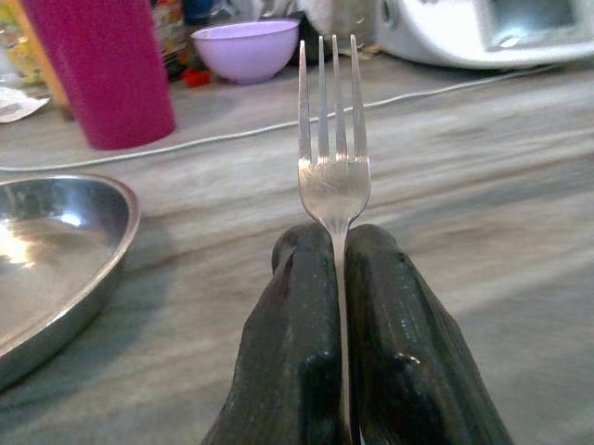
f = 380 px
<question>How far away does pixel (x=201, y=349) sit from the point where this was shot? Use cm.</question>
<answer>13.1</answer>
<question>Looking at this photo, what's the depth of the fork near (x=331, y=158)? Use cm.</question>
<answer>12.9</answer>
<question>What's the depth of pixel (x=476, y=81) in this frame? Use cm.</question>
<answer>39.3</answer>
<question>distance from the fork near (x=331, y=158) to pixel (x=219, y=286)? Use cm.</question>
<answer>7.1</answer>
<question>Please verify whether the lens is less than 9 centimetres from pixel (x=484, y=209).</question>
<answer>No.</answer>
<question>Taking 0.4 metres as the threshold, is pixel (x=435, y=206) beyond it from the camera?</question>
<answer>No.</answer>
